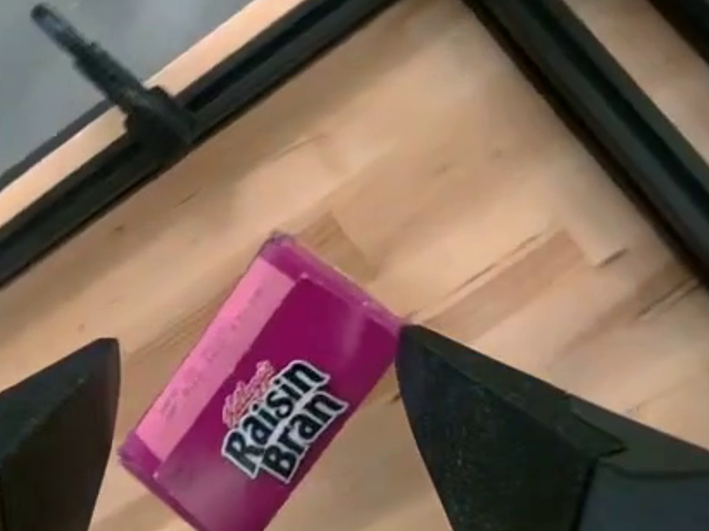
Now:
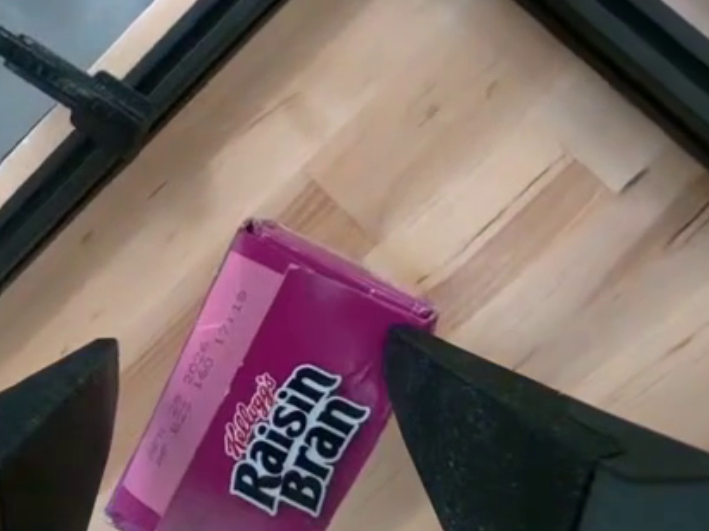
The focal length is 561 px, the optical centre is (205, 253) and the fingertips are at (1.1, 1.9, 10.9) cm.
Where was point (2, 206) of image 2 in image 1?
[50, 189]
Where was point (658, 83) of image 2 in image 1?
[642, 177]
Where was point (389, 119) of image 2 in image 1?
[403, 169]
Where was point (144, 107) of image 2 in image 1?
[190, 124]
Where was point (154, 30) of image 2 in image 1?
[208, 58]
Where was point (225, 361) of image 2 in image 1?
[234, 344]
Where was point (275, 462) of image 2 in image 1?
[261, 436]
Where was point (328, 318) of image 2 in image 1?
[326, 324]
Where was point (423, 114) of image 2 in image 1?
[434, 170]
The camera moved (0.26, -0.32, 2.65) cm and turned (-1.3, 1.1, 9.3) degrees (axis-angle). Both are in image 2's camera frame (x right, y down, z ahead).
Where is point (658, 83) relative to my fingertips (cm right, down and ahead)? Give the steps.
In image 1: (642, 177)
Lens distortion: small
Without the rotation = (642, 177) rotated by (1.3, -1.1, -9.3) degrees = (608, 97)
Shift in x = 608 - 658 = -50 px
Pixels from centre = 608 - 205 = 403 px
Depth = (focal length * move right - pixels from centre * move ahead) / shift = (561 * 0.26 - 403 * 2.65) / (-50) = (145.86 - 1067.95) / (-50) = -922.09 / (-50) = 18.4 cm
Right of the camera: about 15.0 cm
Down from the camera: about -5.7 cm
From the fingertips = (right, down, depth) - fingertips = (15.0, -5.7, 18.4) - (1.1, 1.9, 10.9) = (13.9, -7.6, 7.5) cm
Would the fingertips close on that exact spot? no
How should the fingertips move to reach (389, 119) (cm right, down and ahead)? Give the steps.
In image 1: (403, 169)
Lens distortion: small
Without the rotation = (403, 169) rotated by (1.3, -1.1, -9.3) degrees = (375, 127)
Shift in x = 375 - 389 = -14 px
Pixels from centre = 375 - 205 = 170 px
Depth = (focal length * move right - pixels from centre * move ahead) / shift = (561 * 0.26 - 170 * 2.65) / (-14) = (145.86 - 450.5) / (-14) = -304.64 / (-14) = 21.8 cm
Right of the camera = (x - centre x) * depth / focal length = (389 - 205) * 21.8 / 561 = 7.2 cm
Down from the camera = (y - centre y) * depth / focal length = (119 - 253) * 21.8 / 561 = -5.2 cm
From the fingertips = (right, down, depth) - fingertips = (7.2, -5.2, 21.8) - (1.1, 1.9, 10.9) = (6.1, -7.1, 10.9) cm
Would the fingertips close on that exact spot? no
